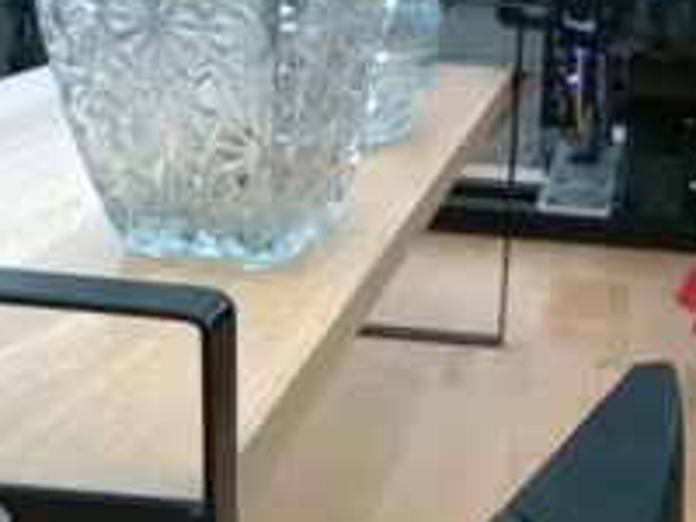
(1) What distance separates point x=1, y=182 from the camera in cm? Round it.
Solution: 35
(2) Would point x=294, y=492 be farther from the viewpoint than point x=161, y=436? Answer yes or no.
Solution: yes
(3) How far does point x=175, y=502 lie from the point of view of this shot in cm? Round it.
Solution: 19
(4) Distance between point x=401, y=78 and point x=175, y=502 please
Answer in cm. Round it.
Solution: 25
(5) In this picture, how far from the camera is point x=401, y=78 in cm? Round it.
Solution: 41
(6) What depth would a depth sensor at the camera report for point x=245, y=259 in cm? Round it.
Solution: 30
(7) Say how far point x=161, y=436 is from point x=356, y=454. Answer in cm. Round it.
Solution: 31
